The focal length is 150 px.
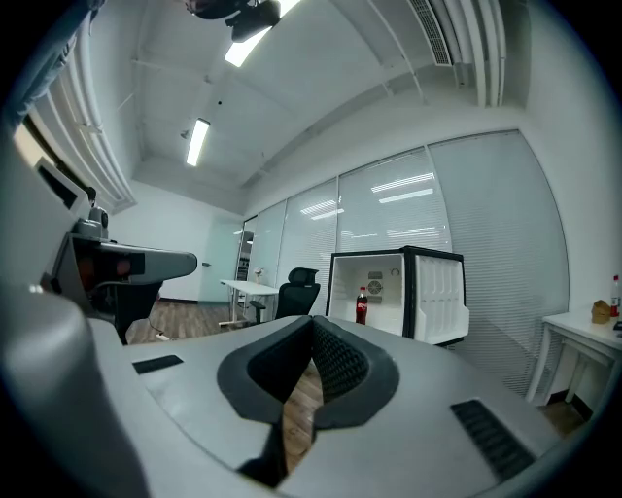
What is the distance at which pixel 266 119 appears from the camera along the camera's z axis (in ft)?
6.38

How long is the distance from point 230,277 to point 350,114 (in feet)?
14.36

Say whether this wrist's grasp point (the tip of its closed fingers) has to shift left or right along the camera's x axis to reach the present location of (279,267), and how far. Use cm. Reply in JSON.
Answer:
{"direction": "left", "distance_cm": 51.6}

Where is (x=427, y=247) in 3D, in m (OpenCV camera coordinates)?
(0.934, 0.022, 1.026)

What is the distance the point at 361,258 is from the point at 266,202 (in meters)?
2.81

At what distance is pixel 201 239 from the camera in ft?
10.26

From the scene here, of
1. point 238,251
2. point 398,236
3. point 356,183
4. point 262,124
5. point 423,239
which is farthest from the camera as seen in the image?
point 238,251

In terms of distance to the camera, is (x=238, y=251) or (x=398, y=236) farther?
(x=238, y=251)

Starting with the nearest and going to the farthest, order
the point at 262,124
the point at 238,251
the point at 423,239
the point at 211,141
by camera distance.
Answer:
the point at 423,239 → the point at 262,124 → the point at 211,141 → the point at 238,251

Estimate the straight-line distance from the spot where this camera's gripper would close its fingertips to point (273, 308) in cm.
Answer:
226.9

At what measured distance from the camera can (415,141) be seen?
1164 mm

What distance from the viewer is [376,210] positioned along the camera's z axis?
140.1 centimetres

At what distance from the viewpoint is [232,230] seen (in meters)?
3.72

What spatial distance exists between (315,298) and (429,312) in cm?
112.1

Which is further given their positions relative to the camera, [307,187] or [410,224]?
[307,187]

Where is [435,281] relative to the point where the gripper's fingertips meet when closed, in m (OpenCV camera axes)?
(0.573, 0.116, 0.445)

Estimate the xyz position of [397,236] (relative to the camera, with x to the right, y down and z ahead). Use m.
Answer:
(0.759, -0.072, 1.218)

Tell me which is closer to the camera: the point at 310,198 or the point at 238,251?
the point at 310,198

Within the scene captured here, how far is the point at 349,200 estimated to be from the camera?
165.1 centimetres

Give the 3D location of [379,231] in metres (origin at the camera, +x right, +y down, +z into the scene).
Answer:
(0.646, -0.133, 1.345)

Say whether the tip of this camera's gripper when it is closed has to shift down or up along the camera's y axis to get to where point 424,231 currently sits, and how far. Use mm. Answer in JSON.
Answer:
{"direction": "up", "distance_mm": 169}

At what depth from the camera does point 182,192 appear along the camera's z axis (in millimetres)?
2823

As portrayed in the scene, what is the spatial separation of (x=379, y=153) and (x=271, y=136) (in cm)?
196.7

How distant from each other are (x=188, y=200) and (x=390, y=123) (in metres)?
4.33

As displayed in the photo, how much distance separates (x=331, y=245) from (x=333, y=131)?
74.55 inches

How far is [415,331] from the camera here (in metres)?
0.47

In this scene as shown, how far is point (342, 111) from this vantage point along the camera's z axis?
185.4cm
